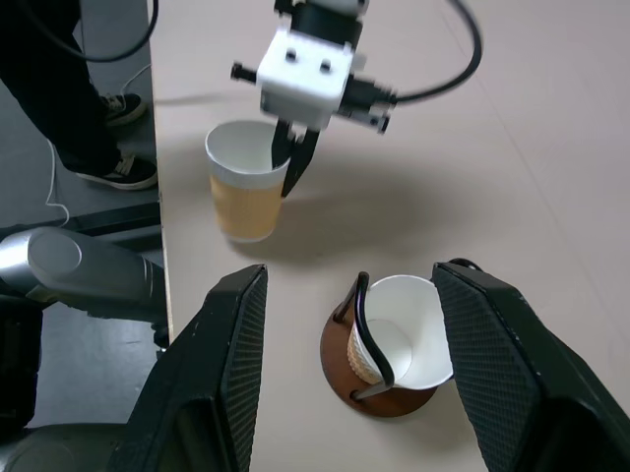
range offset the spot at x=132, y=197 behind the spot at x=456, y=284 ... 121.3 cm
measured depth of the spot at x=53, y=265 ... 41.1 cm
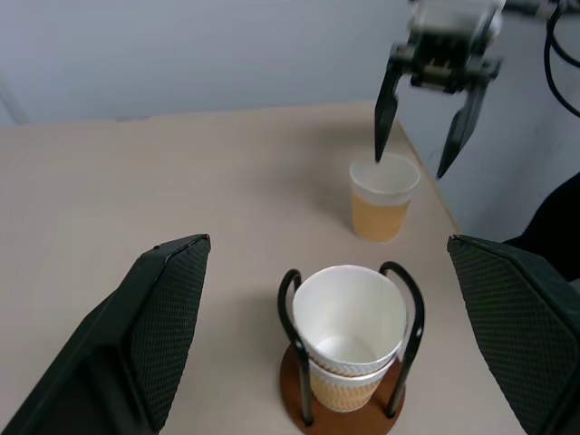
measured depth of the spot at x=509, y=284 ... 7.4 cm
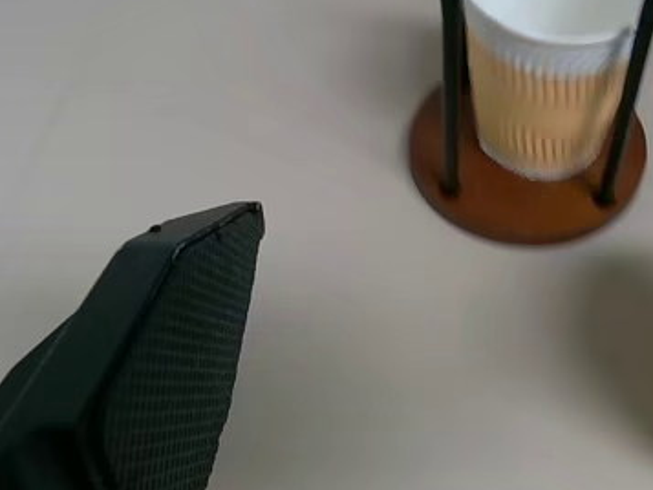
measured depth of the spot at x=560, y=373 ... 24.9 cm
